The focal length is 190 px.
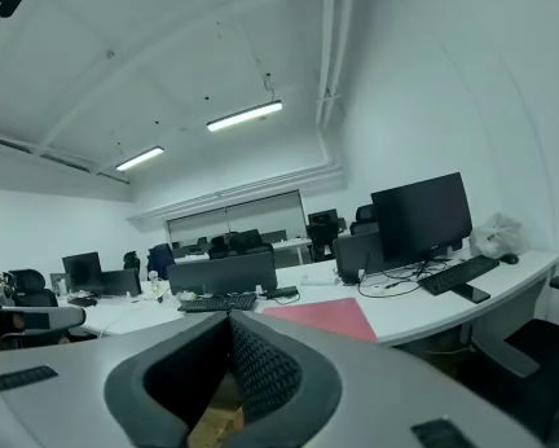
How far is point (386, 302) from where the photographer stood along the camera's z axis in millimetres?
796

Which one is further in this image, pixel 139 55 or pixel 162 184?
pixel 162 184

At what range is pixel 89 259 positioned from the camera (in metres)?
1.221

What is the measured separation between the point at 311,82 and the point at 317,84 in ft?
0.499

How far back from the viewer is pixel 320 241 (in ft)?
10.861

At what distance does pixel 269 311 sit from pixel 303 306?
0.164m

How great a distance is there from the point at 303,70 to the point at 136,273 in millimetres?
3512

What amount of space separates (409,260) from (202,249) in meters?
4.304

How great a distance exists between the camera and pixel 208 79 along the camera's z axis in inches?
91.30

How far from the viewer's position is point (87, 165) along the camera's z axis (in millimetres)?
3051

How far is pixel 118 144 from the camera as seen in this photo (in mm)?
2961

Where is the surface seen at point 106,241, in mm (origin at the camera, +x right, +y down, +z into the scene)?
(-3912, 467, 3371)

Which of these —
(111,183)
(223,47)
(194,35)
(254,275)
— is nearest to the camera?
(254,275)

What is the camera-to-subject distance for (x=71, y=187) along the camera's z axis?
263.4cm

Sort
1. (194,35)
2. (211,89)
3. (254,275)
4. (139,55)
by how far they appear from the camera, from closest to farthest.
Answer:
(254,275) → (139,55) → (194,35) → (211,89)

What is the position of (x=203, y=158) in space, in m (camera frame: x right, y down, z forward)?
(-1.734, -1.550, 4.173)

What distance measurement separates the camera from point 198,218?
15.220ft

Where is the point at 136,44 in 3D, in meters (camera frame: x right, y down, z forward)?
(-1.536, -2.133, 1.344)

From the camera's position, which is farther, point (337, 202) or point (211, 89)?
point (337, 202)

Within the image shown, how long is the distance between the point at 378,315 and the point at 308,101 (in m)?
3.692

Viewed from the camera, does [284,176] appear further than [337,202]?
No

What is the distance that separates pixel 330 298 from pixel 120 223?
514.9cm

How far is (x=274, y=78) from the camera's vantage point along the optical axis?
8.733 ft
